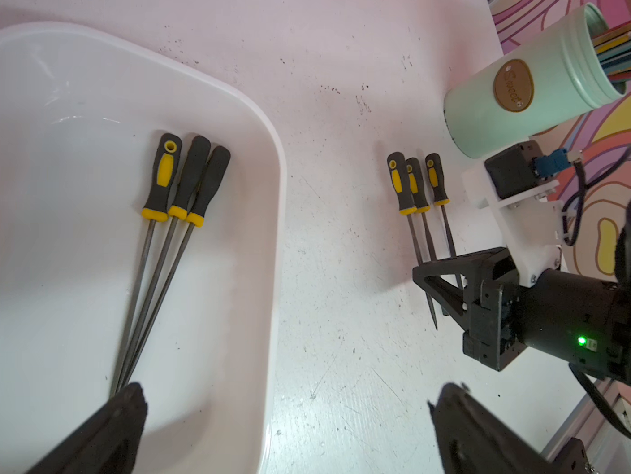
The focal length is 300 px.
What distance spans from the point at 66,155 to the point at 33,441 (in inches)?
6.29

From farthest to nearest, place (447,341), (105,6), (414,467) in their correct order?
1. (447,341)
2. (414,467)
3. (105,6)

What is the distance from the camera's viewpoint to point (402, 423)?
309 mm

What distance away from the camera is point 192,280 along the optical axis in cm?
21.7

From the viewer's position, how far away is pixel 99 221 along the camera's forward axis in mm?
189

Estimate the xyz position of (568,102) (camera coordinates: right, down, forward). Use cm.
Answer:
(27.7, -14.0, 35.6)

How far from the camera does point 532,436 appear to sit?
0.428 m

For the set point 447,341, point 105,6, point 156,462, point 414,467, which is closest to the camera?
point 156,462

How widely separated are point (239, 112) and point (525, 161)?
8.20 inches

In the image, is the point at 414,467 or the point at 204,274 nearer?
the point at 204,274

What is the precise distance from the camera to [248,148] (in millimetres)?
223

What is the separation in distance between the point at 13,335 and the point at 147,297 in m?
0.071

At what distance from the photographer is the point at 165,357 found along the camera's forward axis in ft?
0.656

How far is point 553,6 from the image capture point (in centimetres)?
59.0

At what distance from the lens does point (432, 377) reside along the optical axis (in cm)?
34.2

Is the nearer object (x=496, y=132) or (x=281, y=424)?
(x=281, y=424)

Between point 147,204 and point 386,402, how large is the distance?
0.271m

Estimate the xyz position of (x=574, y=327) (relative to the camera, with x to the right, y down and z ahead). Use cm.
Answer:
(17.3, 5.7, 22.0)

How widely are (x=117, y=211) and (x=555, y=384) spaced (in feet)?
1.995

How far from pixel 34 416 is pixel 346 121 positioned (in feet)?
1.117

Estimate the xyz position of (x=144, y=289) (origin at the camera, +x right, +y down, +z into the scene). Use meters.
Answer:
(-0.119, 0.034, 0.199)

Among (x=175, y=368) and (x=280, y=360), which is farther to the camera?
(x=280, y=360)

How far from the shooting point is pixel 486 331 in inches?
9.64
